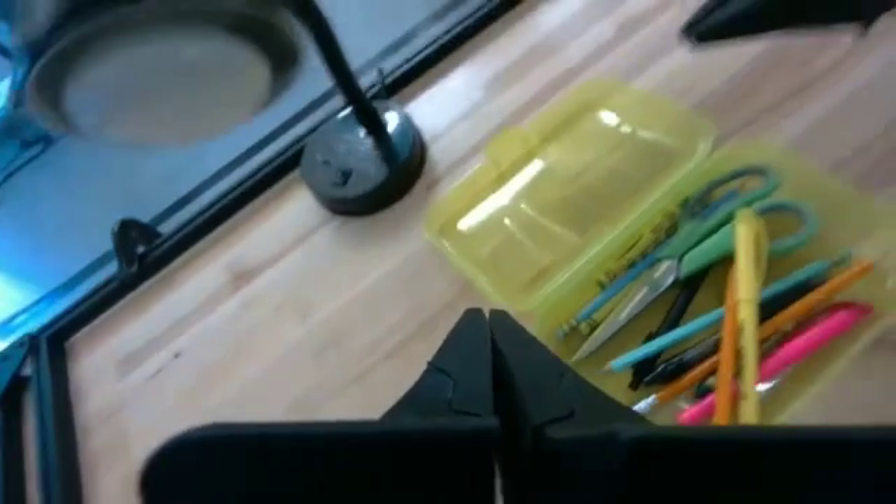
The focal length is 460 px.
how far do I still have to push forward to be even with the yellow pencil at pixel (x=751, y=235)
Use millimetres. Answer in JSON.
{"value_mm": 187}
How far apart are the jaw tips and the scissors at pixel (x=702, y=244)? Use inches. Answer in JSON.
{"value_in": 10.4}
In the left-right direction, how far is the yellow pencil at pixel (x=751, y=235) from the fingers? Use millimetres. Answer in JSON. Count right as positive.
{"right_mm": 186}
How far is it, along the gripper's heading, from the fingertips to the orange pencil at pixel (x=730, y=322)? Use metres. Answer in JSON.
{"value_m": 0.157}
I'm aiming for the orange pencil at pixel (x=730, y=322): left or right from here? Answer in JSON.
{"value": "right"}
